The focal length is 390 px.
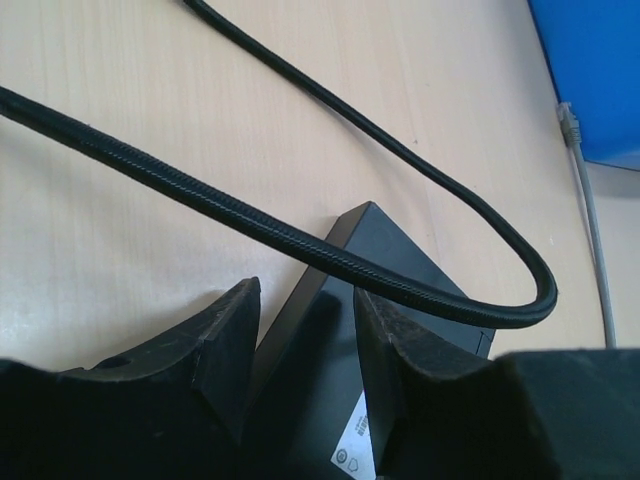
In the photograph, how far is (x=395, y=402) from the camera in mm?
78

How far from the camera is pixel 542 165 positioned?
13.07 inches

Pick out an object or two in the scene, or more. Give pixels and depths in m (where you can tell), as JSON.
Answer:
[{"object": "switch", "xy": [395, 245], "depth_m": 0.177}, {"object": "braided black cable", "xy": [300, 245]}]

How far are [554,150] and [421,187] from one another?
19.5 cm

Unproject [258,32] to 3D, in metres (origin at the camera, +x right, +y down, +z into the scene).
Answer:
(-0.033, -0.108, 0.197)

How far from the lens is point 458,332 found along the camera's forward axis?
183 mm

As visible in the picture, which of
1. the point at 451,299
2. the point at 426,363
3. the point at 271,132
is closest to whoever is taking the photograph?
the point at 426,363

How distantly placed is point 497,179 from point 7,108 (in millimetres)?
282

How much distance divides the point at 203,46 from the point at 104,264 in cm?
10.9

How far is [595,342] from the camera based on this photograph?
309mm

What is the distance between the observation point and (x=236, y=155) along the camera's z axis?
17.3 centimetres

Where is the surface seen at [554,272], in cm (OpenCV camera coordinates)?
(17.9, 2.1, 30.0)

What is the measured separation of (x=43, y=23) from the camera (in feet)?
0.47

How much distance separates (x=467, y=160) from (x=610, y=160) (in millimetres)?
196

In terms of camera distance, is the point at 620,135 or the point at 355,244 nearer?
the point at 355,244

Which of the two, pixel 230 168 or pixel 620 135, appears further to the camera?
pixel 620 135

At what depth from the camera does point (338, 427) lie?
0.14 meters

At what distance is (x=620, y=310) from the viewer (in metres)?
0.35
